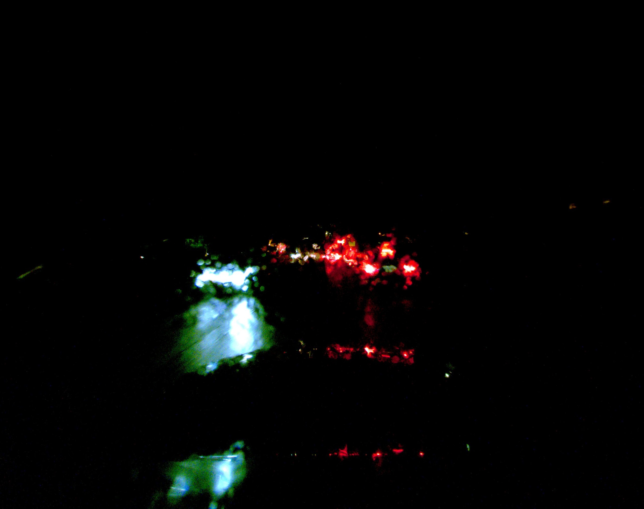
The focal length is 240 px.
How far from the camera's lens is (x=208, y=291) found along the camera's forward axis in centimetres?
1022

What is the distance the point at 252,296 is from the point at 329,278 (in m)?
6.53

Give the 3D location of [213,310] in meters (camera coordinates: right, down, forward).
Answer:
(-3.16, 1.58, 6.72)

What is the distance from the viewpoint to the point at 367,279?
369 inches

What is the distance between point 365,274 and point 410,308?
3045 mm

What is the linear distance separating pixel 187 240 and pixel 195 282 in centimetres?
4152

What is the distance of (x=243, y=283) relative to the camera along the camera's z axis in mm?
10674

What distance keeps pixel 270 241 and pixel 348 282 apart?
160ft

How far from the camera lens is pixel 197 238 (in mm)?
50268

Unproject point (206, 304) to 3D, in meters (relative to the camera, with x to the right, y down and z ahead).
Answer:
(-3.77, 1.58, 7.57)

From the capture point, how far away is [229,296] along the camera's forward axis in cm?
1038

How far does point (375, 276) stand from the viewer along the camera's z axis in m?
9.26

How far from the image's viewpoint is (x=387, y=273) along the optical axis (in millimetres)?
9271

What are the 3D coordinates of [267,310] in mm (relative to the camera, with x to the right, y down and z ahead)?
(-1674, 1613, 6824)

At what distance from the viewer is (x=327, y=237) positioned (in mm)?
64333

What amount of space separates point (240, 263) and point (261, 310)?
22.5 feet

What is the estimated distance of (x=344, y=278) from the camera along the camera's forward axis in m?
14.5
